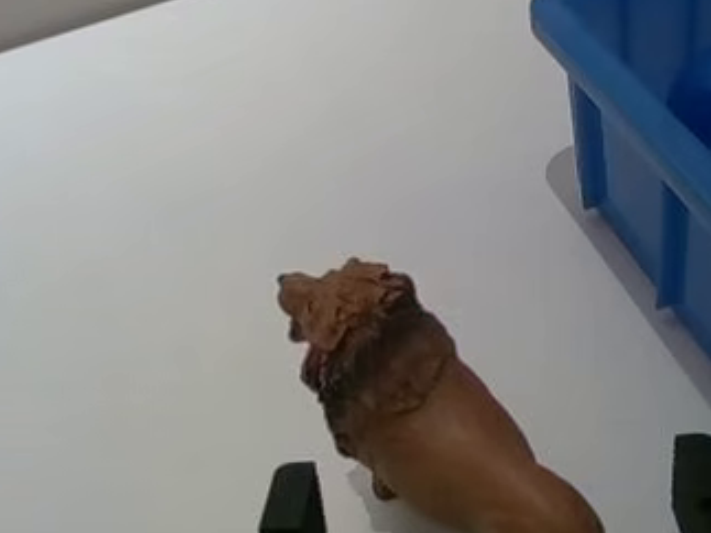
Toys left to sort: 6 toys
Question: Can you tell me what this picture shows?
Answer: A brown toy lion stands on a white surface between two dark gripper tips, with part of a blue plastic bin at the upper right.

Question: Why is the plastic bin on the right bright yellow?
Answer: The bin on the right is actually blue, not yellow.

Question: Need to know the nearer one: the spot at pixel x=555, y=69 or the spot at pixel x=225, y=428.
Answer: The spot at pixel x=225, y=428

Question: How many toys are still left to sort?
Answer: 6 toys

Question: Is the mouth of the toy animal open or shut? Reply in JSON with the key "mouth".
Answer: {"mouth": "open"}

Question: Is the spot at pixel x=166, y=346 nearer to the camera than the lion doll at x=445, y=441, or the other way round?
Answer: The lion doll at x=445, y=441

